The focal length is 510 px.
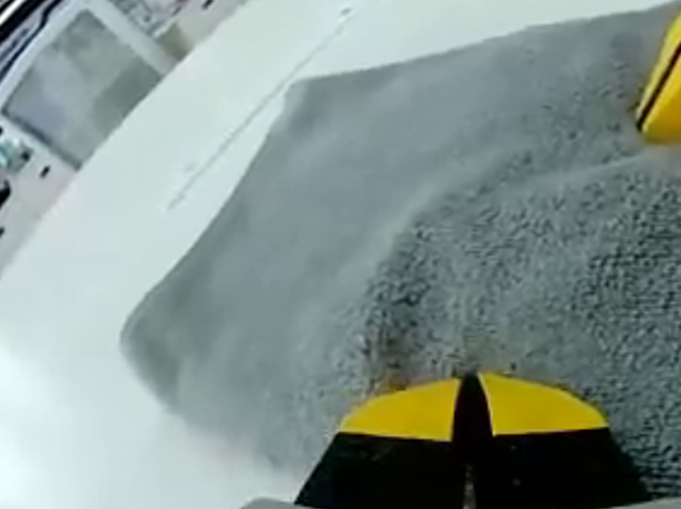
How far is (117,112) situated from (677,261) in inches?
48.09

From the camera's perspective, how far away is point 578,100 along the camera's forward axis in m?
0.153

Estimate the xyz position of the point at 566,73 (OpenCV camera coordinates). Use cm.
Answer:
(8.0, -6.5, 16.3)

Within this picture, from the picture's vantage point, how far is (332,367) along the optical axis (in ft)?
0.478

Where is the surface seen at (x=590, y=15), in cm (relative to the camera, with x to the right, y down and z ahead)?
(11.3, -11.0, 19.8)

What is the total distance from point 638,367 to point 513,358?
3.1 cm

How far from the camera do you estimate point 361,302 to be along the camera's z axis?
0.152m

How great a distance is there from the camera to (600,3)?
7.80 inches

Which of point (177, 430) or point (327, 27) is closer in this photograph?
point (177, 430)

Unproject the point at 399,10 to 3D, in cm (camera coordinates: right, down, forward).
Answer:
(3.9, -18.2, 35.3)

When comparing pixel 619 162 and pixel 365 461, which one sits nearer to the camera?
pixel 365 461

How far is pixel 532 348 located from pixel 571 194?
0.046 m

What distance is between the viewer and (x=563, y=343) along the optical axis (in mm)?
110

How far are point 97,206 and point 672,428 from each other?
2.053 ft

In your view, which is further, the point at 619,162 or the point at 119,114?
the point at 119,114

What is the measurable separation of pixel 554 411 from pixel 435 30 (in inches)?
10.35

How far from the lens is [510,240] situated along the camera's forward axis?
13.4cm

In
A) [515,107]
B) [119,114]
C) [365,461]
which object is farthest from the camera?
[119,114]

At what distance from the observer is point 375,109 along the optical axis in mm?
228

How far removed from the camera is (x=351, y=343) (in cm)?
14.5

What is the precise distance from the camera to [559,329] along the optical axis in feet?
0.369

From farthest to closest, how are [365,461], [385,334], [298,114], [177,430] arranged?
[298,114] > [177,430] > [385,334] > [365,461]

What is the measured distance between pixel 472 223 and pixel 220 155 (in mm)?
282
